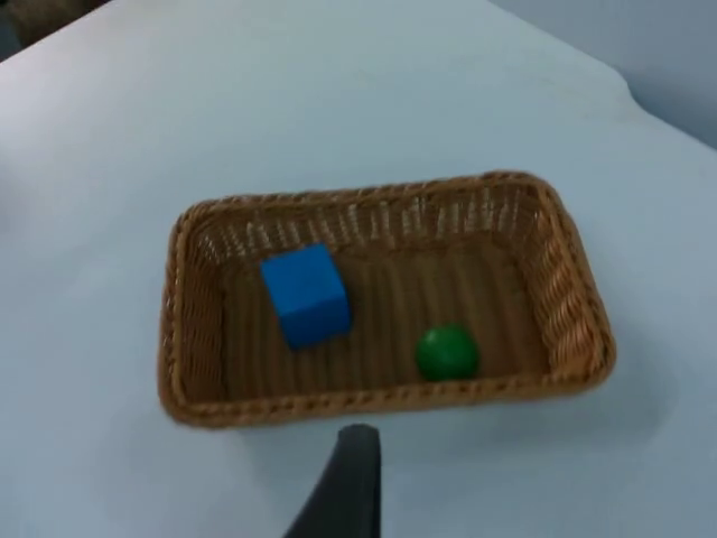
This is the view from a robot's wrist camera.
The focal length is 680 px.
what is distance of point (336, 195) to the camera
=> 20.8 in.
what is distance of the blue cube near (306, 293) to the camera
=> 18.7 in.
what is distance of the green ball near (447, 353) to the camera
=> 18.2 in.
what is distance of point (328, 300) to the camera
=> 18.6 in.
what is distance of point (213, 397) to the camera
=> 19.0 in.
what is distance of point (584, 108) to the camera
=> 25.7 in.
